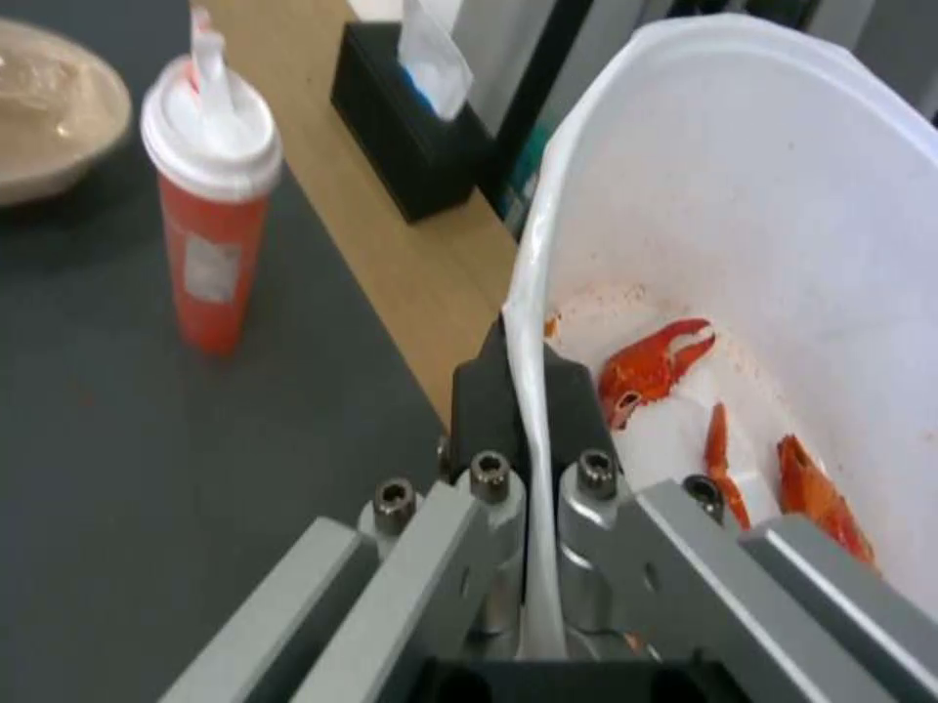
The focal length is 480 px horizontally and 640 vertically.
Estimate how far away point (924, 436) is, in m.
0.18
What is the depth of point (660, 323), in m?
0.21
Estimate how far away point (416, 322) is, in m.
0.59
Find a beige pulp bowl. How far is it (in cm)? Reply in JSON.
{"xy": [63, 99], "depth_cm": 46.0}
